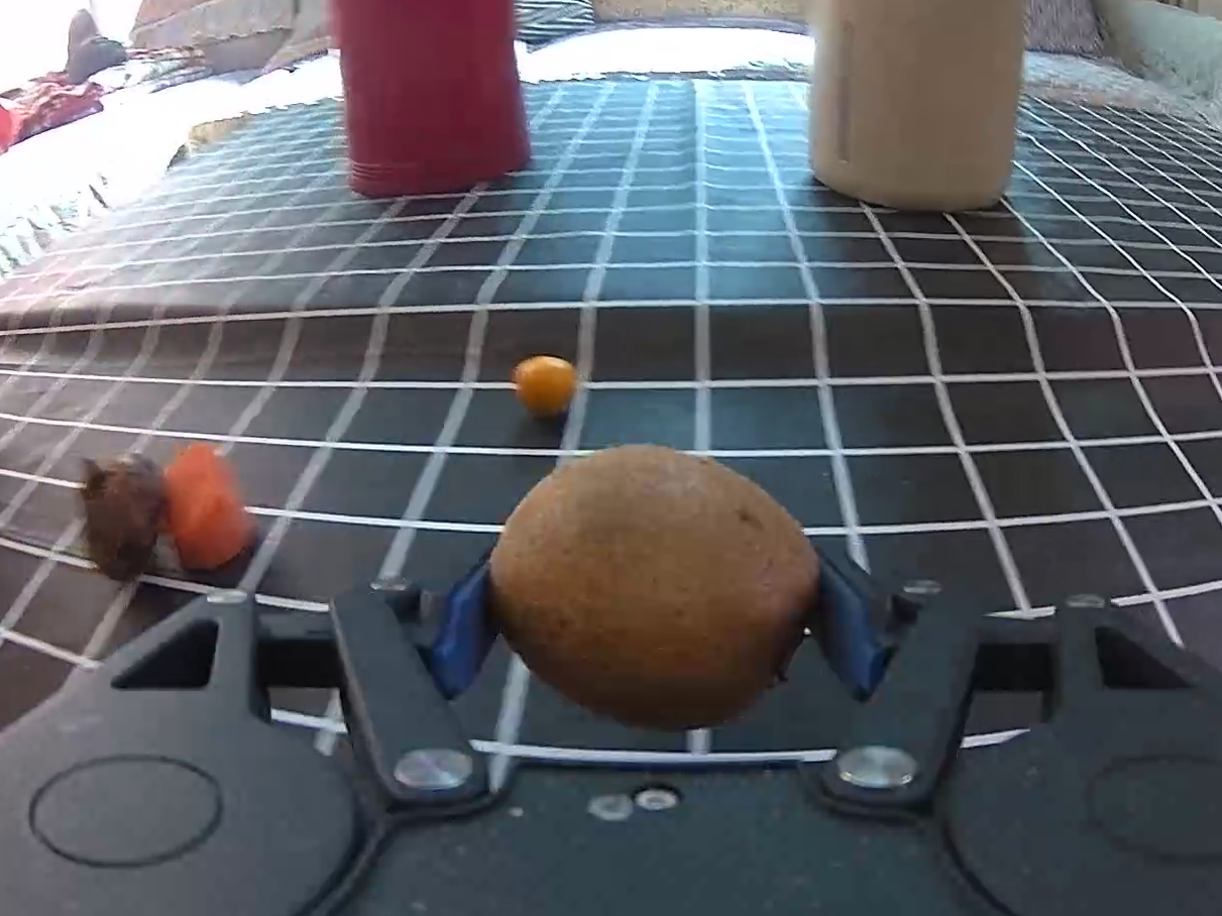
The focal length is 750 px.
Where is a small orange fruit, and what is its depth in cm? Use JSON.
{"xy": [544, 383], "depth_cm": 26.5}
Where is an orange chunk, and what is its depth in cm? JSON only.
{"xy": [206, 518], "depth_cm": 19.9}
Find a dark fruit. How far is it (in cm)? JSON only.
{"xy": [122, 512], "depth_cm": 18.4}
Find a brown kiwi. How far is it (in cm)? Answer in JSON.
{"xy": [655, 583], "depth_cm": 10.1}
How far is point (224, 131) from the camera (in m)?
1.265
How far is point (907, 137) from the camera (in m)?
0.371
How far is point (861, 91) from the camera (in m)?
0.370
